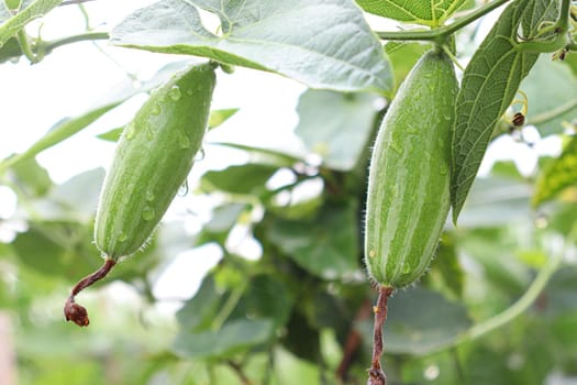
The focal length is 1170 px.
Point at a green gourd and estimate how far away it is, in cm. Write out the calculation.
Position in the image: (147, 171)
Opposite edges: (70, 320), (204, 63)
Size in the image = sqrt((204 - 70)^2 + (320 - 63)^2) = 290 px
Actual size: about 7.8 cm
Depth = focal length * actual size / size in the image = 1170 * 7.8 / 290 = 31.5 cm
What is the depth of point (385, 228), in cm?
30.1
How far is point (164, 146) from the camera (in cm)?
31.3
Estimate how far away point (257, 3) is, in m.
0.305
